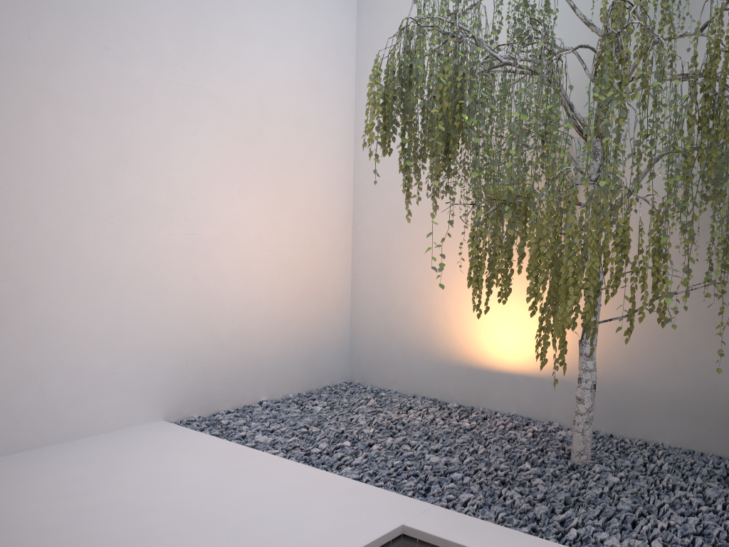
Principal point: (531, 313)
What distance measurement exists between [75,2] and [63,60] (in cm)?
31

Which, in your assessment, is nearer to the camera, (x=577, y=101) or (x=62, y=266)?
(x=62, y=266)

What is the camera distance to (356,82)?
4640 mm

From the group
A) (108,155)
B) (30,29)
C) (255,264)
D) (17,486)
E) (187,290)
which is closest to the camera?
(17,486)

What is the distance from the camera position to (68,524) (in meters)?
2.31

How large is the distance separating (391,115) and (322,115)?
2261 millimetres

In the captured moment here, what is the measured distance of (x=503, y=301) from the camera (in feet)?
7.84

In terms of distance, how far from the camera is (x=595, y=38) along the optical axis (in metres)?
3.64

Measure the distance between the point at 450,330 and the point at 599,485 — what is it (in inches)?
72.9

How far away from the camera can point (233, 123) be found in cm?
382

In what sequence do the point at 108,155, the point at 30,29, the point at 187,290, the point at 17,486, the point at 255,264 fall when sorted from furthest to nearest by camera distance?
the point at 255,264
the point at 187,290
the point at 108,155
the point at 30,29
the point at 17,486

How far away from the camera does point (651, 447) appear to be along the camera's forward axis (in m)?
3.56

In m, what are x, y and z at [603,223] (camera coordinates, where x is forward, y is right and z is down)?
(2.02, 0.23, -0.31)

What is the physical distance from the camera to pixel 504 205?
2443 mm

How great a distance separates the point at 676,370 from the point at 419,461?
5.08 ft

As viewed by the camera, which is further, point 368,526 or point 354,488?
point 354,488

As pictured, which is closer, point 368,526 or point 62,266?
point 368,526

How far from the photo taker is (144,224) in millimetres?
3425

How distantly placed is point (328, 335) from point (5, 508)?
2.39 m

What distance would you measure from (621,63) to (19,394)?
3263mm

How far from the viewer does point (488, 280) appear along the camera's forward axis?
259 centimetres

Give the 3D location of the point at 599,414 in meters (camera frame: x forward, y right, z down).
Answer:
(3.80, 0.43, 0.64)

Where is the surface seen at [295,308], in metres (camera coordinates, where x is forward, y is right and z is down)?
(4.38, -1.74, -0.04)
